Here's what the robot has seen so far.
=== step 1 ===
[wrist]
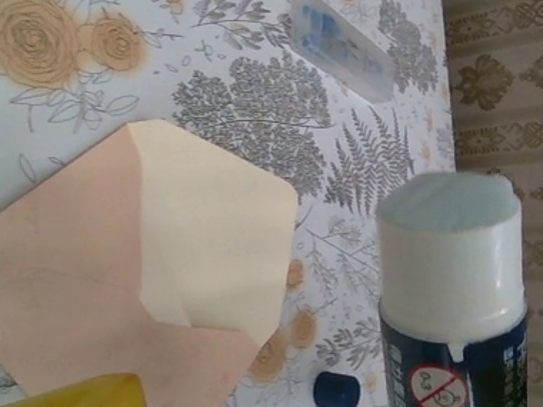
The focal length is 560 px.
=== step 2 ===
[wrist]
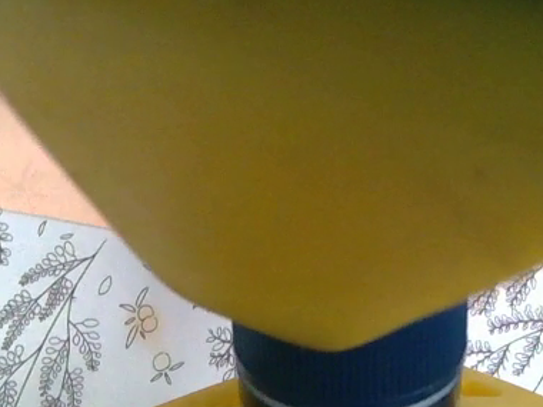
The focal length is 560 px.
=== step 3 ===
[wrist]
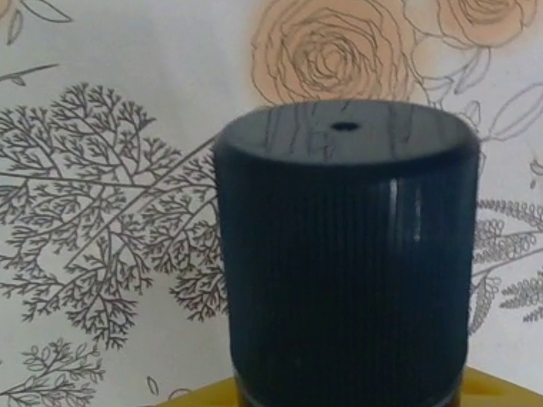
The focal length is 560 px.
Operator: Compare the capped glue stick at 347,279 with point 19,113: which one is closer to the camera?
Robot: the capped glue stick at 347,279
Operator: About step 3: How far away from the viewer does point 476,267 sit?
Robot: approx. 13.9 centimeters
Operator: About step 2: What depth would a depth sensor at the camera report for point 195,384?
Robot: approx. 18.6 centimeters
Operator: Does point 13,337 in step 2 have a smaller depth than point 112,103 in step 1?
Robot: yes
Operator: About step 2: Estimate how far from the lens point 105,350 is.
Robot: approx. 18.5 centimeters
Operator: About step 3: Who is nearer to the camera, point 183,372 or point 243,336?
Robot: point 243,336
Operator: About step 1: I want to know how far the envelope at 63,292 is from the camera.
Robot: approx. 25.7 centimeters
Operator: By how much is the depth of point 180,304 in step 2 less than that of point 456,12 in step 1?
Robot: 48.6 centimeters
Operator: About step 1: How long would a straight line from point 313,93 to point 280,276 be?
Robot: approx. 14.0 centimeters
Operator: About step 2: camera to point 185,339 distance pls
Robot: approx. 18.8 centimeters
